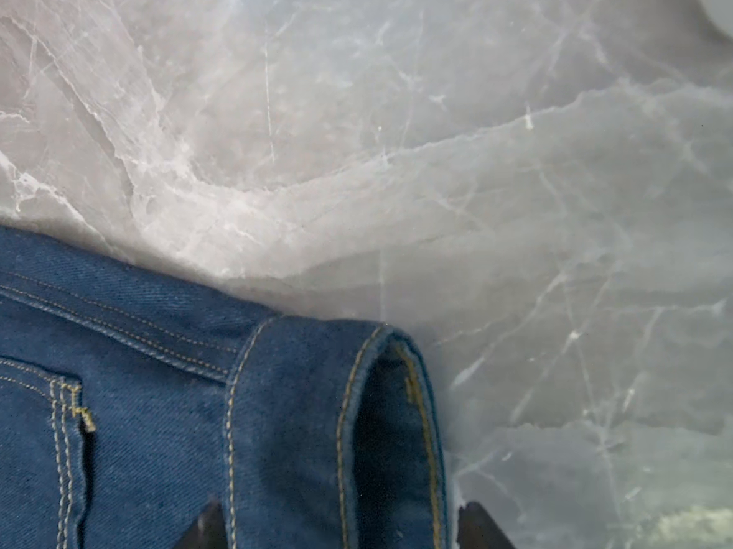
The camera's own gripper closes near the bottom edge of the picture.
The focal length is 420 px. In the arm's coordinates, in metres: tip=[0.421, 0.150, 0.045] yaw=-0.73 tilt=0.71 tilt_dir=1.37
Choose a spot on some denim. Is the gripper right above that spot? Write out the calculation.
Denim: at (17, 399)
Where the gripper would land: (373, 489)
Offset right in the picture ≈ -0.149 m
Offset up in the picture ≈ 0.018 m
Picture right, in the arm's axes = (cos(yaw), sin(yaw)) = (cos(-0.73), sin(-0.73)) = (0.745, -0.667)
Picture up, in the arm's axes = (-sin(yaw), cos(yaw)) = (0.667, 0.745)
Move = offset right · picture right + offset up · picture up = -0.149 · (0.745, -0.667) + 0.018 · (0.667, 0.745) = (-0.099, 0.113) m
Target = tip + move = (0.421, 0.150) + (-0.099, 0.113) = (0.322, 0.263) m
Distance to move = √((-0.099)² + 0.113²) = 0.150 m
Lined up (within 0.02 m)? 0.150 ≥ 0.02, so no
